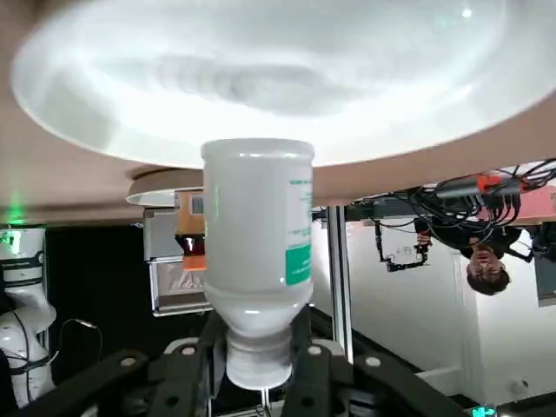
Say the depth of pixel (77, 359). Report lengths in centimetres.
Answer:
Depth: 130.8 centimetres.
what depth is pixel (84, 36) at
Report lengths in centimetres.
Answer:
9.4 centimetres from the camera.
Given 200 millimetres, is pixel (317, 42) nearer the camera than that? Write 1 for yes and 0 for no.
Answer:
1
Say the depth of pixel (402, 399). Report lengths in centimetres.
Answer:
8.5 centimetres, roughly.
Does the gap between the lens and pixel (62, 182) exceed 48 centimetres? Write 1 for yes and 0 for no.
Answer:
0
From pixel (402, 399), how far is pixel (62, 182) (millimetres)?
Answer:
Roughly 389 millimetres in a straight line.
